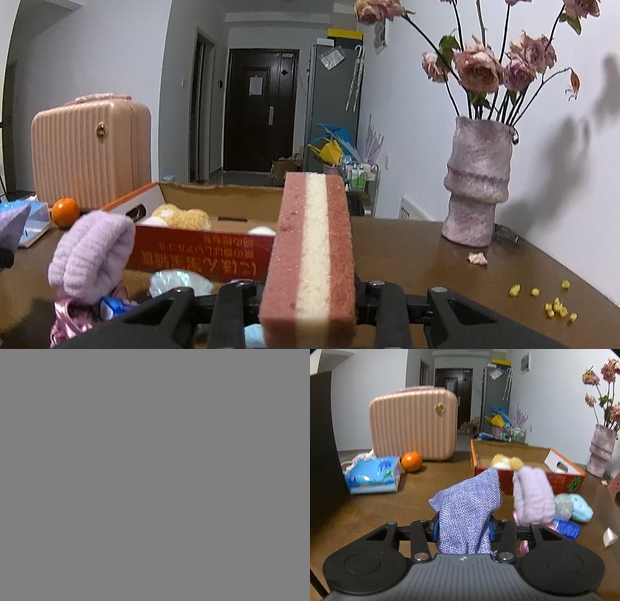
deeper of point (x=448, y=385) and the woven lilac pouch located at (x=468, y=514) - Point (x=448, y=385)
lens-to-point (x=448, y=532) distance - 10.8 centimeters
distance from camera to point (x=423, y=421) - 40.4 centimeters
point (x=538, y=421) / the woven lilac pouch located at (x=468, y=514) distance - 179.2 centimeters
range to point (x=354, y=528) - 20.8 centimeters
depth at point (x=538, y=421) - 149.5 centimeters
